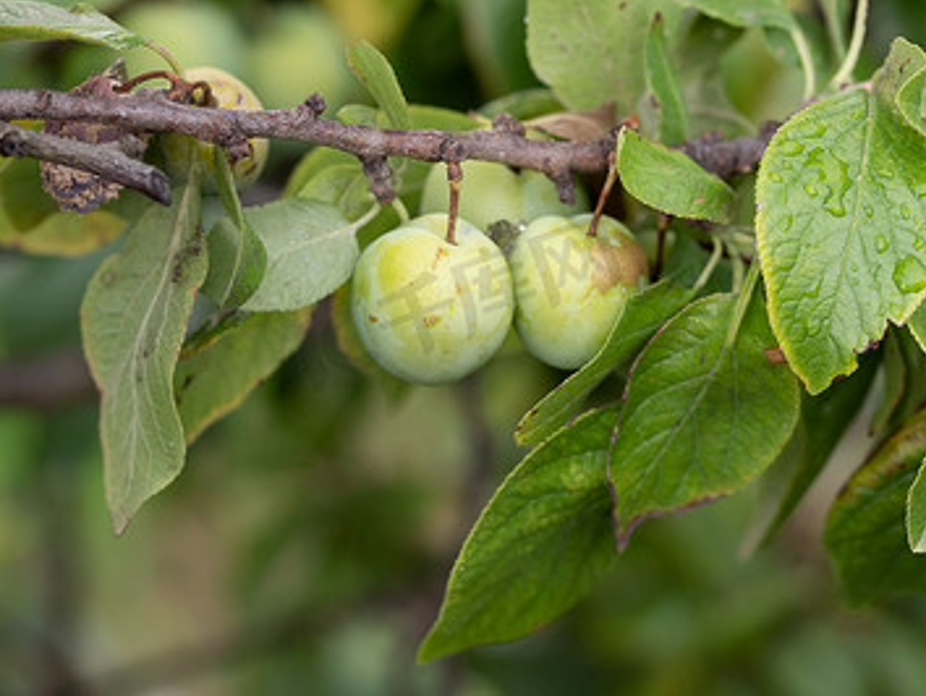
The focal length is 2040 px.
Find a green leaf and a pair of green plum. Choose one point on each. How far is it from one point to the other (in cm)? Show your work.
Green leaf: pixel (142, 349), depth ~ 38.1 cm
Pair of green plum: pixel (490, 286), depth ~ 38.1 cm
Difference across the image ~ 6.6 cm
Depth difference = 38.1 - 38.1 = 0.0 cm
Straight-line distance = sqrt(difference across the image**2 + depth difference**2) = sqrt(6.6**2 + 0.0**2) = 6.6 cm
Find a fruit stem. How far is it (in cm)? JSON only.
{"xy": [602, 197], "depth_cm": 38.5}
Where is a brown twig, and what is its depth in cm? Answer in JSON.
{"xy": [37, 147], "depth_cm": 35.6}
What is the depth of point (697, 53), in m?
0.460
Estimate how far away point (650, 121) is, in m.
0.418
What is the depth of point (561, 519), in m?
0.399
